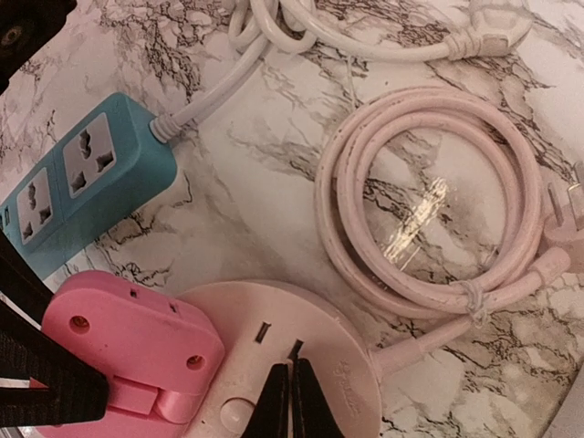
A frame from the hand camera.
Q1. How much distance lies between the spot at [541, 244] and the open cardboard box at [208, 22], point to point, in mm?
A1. I can't spot any open cardboard box.

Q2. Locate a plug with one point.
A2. [129, 342]

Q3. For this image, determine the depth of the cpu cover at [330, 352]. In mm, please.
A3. I can't spot any cpu cover.

